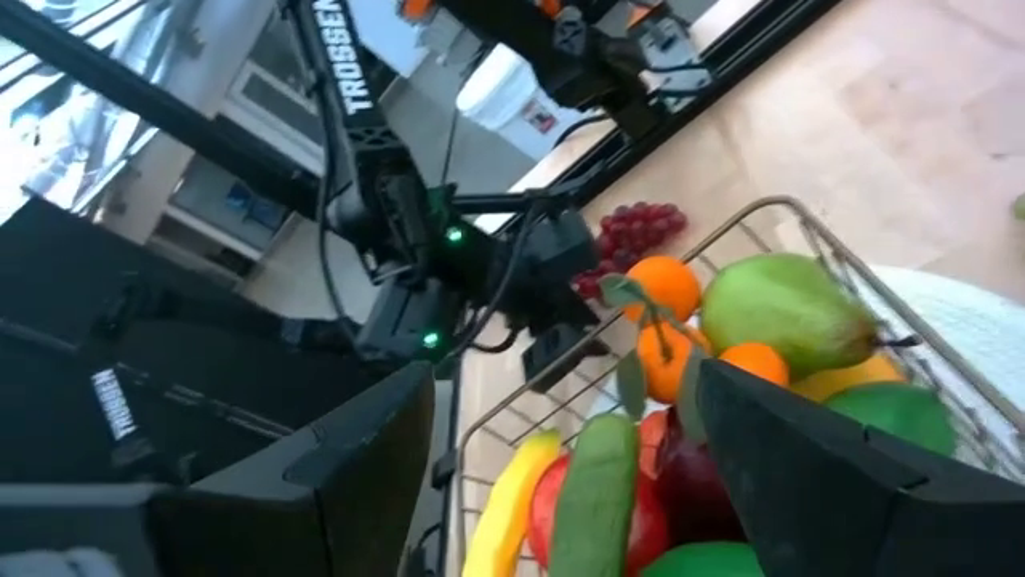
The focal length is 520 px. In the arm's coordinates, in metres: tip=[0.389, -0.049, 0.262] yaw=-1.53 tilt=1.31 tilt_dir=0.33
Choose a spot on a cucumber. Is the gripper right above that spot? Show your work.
Cucumber: pixel (596, 491)
Going straight down, the gripper lands: below the image
Gap right in the image ≈ -0.078 m
Gap up in the image ≈ 0.039 m
Image right, in the arm's axes = (cos(yaw), sin(yaw)) = (cos(-1.53), sin(-1.53)) = (0.041, -0.999)
Image up, in the arm's axes = (-sin(yaw), cos(yaw)) = (0.999, 0.041)
Move = gap right × image right + gap up × image up = -0.078 × (0.041, -0.999) + 0.039 × (0.999, 0.041) = (0.036, 0.080) m
New position = tip + move = (0.389, -0.049) + (0.036, 0.080) = (0.425, 0.031) m
Distance to move = √(0.036² + 0.080²) = 0.088 m
Lined up (within 0.02 m)? 0.088 ≥ 0.02, so no
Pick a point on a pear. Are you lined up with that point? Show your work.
Pear: pixel (787, 313)
Going straight down, the gripper lands: below the image
Gap right in the image ≈ 0.016 m
Gap up in the image ≈ 0.106 m
Image right, in the arm's axes = (cos(yaw), sin(yaw)) = (cos(-1.53), sin(-1.53)) = (0.041, -0.999)
Image up, in the arm's axes = (-sin(yaw), cos(yaw)) = (0.999, 0.041)
Move = gap right × image right + gap up × image up = 0.016 × (0.041, -0.999) + 0.106 × (0.999, 0.041) = (0.107, -0.012) m
New position = tip + move = (0.389, -0.049) + (0.107, -0.012) = (0.496, -0.061) m
Distance to move = √(0.107² + (-0.012)²) = 0.108 m
Lined up (within 0.02 m)? 0.108 ≥ 0.02, so no
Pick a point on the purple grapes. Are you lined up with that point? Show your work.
Purple grapes: pixel (631, 233)
Going straight down, the gripper lands: below the image
Gap right in the image ≈ -0.091 m
Gap up in the image ≈ 0.349 m
Image right, in the arm's axes = (cos(yaw), sin(yaw)) = (cos(-1.53), sin(-1.53)) = (0.041, -0.999)
Image up, in the arm's axes = (-sin(yaw), cos(yaw)) = (0.999, 0.041)
Move = gap right × image right + gap up × image up = -0.091 × (0.041, -0.999) + 0.349 × (0.999, 0.041) = (0.345, 0.105) m
New position = tip + move = (0.389, -0.049) + (0.345, 0.105) = (0.734, 0.056) m
Distance to move = √(0.345² + 0.105²) = 0.361 m
Lined up (within 0.02 m)? 0.361 ≥ 0.02, so no
